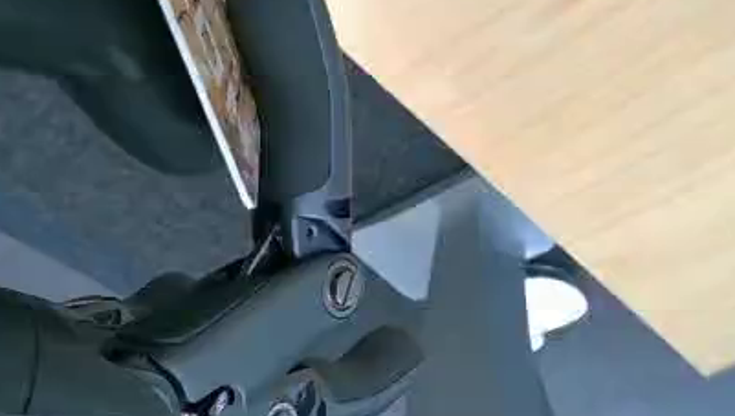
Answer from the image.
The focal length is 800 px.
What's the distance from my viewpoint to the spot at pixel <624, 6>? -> From the look of it, the spot at pixel <624, 6> is 287 mm from the camera.
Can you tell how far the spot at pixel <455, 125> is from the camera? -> The spot at pixel <455, 125> has a depth from the camera of 321 mm.
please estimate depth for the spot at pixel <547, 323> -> The camera's distance to the spot at pixel <547, 323> comes out to 2027 mm.
